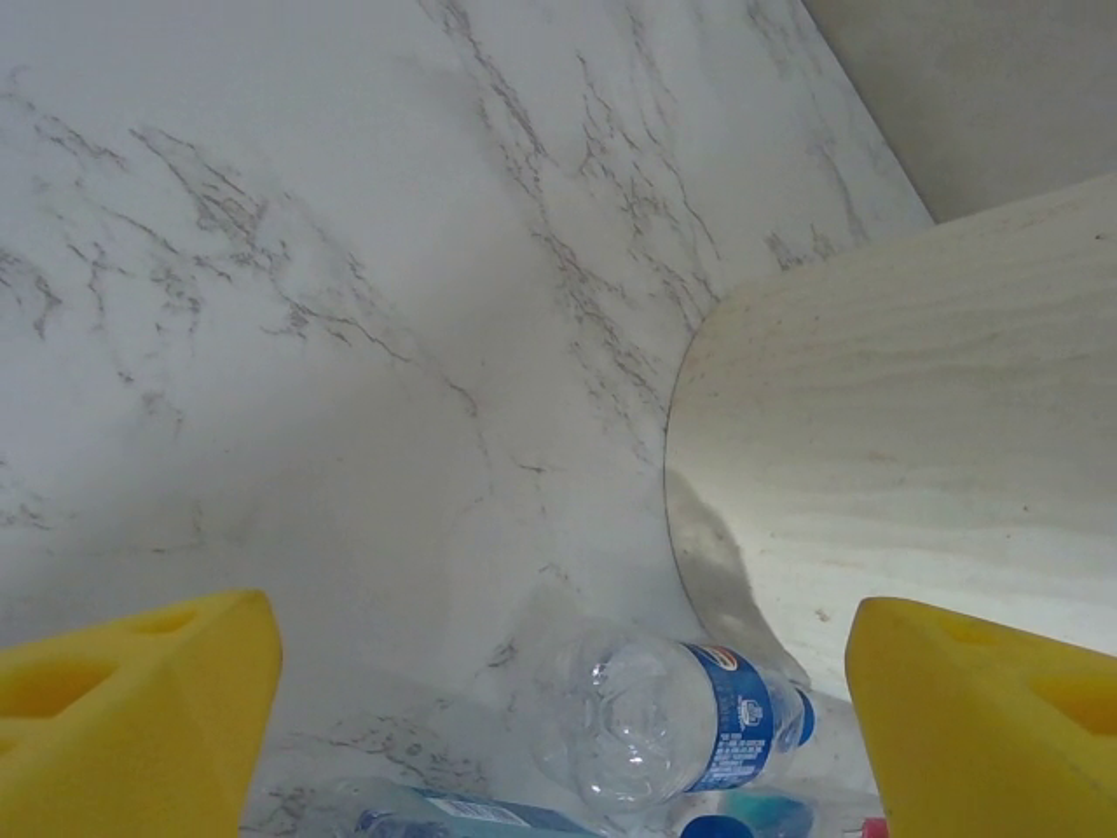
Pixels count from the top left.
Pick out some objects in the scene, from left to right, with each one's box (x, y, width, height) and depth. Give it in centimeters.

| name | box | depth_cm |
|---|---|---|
| clear plastic water bottle | [532, 625, 283, 190] | 22.5 |
| beige cylindrical object | [667, 176, 450, 521] | 22.4 |

